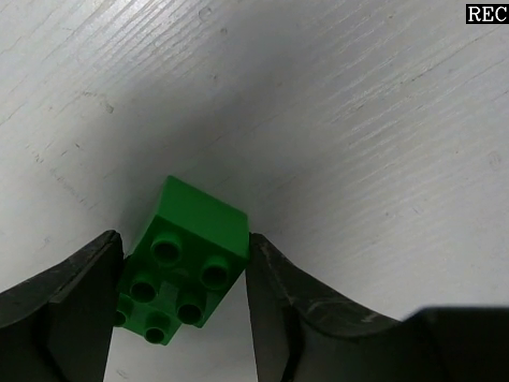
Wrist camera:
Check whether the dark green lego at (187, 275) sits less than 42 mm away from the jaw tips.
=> Yes.
